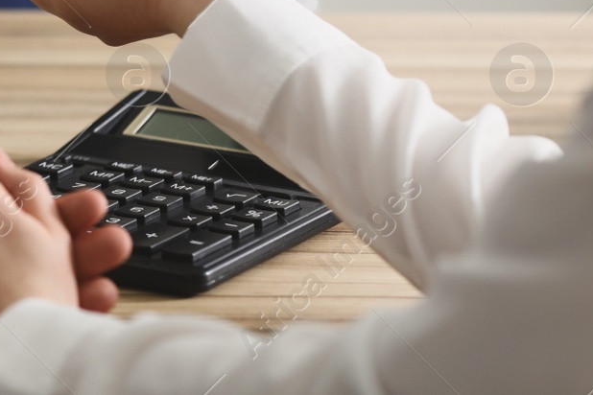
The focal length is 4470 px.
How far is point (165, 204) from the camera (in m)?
1.89
